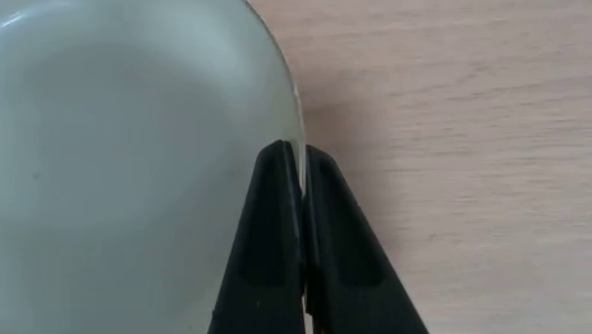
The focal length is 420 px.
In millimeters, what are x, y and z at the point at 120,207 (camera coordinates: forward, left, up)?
(148, 64, -15)

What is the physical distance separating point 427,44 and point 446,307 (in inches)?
3.81

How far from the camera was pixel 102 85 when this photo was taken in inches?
5.83

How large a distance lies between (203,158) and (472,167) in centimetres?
9.7

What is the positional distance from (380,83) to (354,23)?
0.025m

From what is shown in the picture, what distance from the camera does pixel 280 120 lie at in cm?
12.9

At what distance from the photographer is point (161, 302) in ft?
0.479

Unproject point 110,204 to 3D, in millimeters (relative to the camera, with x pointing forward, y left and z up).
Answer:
(148, 68, -14)

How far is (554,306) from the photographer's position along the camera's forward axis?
0.154 metres

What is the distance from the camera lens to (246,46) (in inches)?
5.22

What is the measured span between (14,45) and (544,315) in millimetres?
216

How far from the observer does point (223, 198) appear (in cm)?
14.6

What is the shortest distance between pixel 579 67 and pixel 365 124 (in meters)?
0.082

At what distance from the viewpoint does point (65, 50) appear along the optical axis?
0.147 metres

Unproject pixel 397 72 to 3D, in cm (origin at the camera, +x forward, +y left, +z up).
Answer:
(15.9, -3.7, 3.5)

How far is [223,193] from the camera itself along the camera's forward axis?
14.6 centimetres

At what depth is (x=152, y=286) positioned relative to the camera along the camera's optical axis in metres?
0.147

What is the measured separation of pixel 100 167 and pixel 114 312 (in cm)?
5.3
